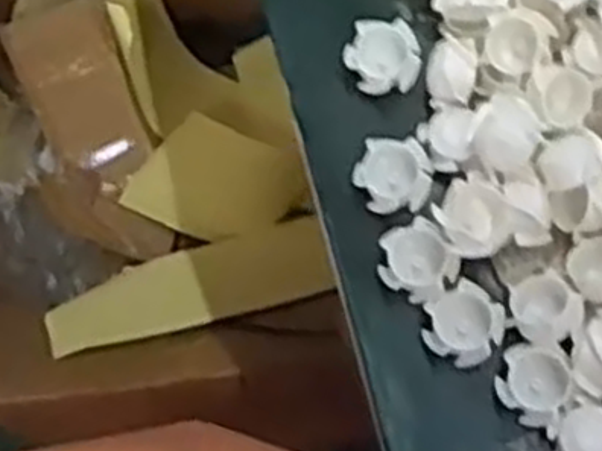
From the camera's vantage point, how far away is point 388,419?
1.509 feet

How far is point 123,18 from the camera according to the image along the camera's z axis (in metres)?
1.005

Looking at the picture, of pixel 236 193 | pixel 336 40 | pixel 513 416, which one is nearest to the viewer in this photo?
pixel 513 416

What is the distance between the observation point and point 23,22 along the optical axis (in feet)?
3.480

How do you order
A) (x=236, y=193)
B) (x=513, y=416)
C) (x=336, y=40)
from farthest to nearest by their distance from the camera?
1. (x=236, y=193)
2. (x=336, y=40)
3. (x=513, y=416)

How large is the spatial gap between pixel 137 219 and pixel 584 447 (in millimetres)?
672

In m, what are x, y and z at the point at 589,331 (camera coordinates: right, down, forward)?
(0.115, 0.043, 0.434)

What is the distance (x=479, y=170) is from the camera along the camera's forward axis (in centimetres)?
45.7

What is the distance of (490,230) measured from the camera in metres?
0.454

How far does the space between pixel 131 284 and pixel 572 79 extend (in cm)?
57.3

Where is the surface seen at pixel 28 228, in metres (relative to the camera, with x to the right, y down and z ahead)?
(-0.242, 0.002, 1.006)

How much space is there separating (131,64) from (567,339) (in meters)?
0.664

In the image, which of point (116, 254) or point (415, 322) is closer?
point (415, 322)

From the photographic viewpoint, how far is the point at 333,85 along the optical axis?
49.8 cm

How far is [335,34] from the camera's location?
50.1 centimetres

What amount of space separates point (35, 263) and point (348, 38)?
59.0cm

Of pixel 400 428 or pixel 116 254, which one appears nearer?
pixel 400 428

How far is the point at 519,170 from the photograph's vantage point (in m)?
0.451

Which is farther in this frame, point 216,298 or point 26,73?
point 26,73

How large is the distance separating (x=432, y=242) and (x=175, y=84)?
2.196 feet

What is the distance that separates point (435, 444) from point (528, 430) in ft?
0.125

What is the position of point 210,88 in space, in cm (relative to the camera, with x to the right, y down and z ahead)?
(-8.9, -13.6, 110.1)

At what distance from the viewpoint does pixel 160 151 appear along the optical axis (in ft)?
3.379
